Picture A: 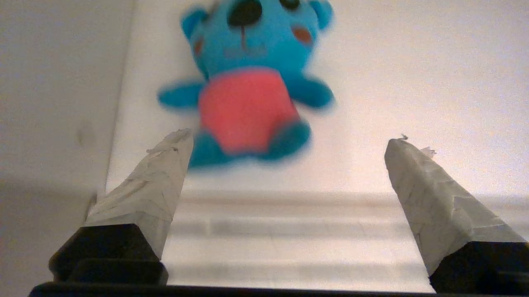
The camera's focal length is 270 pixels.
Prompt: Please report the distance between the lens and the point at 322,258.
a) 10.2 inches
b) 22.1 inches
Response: a) 10.2 inches

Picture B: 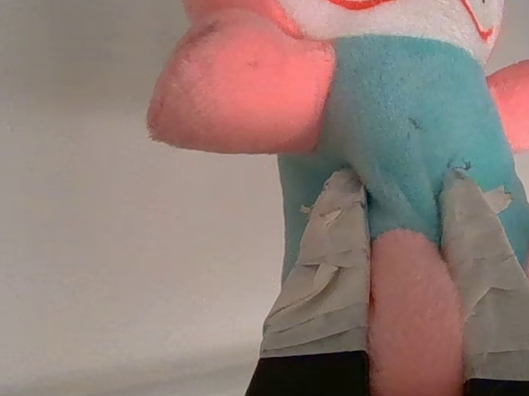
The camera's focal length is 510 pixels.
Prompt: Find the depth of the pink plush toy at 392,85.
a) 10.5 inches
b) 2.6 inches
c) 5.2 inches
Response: c) 5.2 inches

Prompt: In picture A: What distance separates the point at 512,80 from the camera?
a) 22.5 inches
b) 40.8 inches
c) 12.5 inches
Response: c) 12.5 inches

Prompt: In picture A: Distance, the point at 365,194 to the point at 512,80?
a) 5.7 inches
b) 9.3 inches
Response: b) 9.3 inches

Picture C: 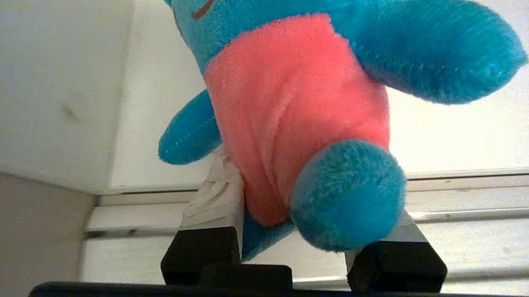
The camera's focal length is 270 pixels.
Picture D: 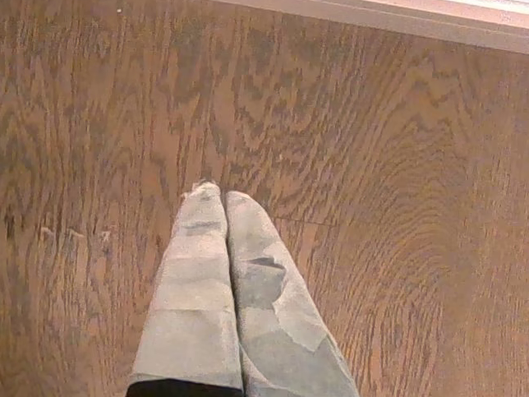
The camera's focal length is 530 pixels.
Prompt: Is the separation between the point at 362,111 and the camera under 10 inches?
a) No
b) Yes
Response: a) No

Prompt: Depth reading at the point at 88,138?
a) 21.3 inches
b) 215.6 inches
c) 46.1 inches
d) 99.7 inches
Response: a) 21.3 inches

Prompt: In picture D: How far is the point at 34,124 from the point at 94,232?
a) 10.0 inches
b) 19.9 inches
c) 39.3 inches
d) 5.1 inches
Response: d) 5.1 inches

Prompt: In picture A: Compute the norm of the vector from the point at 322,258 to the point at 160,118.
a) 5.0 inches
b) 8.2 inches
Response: b) 8.2 inches

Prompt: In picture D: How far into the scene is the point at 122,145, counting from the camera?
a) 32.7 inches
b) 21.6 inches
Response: b) 21.6 inches

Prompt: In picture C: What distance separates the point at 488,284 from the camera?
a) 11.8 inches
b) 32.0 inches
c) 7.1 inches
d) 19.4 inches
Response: c) 7.1 inches

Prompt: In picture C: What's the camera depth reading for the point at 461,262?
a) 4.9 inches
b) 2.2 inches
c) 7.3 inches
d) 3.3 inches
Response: c) 7.3 inches

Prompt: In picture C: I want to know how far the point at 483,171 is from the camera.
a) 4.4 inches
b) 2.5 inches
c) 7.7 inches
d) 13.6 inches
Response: c) 7.7 inches

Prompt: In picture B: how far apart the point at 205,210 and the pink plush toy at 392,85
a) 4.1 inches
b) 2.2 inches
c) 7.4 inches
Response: c) 7.4 inches

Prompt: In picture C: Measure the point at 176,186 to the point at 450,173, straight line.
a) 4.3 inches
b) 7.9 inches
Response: b) 7.9 inches

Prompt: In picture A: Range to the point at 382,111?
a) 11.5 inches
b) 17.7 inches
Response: a) 11.5 inches

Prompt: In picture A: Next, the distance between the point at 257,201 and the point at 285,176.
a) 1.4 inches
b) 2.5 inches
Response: a) 1.4 inches

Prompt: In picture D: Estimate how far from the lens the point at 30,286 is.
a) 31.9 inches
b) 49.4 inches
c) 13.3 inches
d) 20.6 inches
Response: d) 20.6 inches

